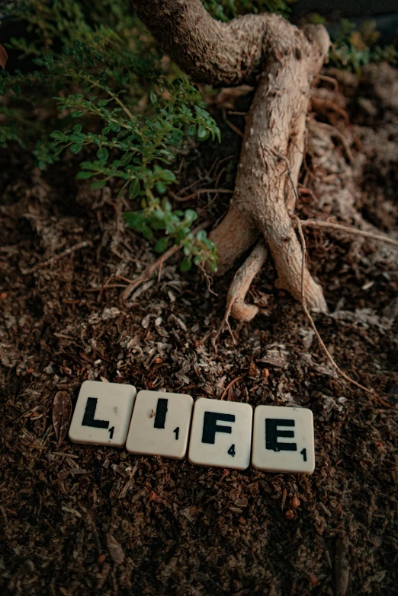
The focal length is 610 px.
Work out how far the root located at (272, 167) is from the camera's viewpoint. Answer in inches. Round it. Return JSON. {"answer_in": 8}
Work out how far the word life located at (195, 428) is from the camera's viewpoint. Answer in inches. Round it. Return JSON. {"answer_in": 7}
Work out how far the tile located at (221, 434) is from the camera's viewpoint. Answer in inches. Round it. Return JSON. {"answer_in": 7}
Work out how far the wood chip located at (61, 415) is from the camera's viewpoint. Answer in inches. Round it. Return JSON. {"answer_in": 7}
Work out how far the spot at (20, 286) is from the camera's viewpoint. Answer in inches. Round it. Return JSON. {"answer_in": 8}
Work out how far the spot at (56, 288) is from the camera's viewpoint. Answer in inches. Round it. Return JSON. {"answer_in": 8}
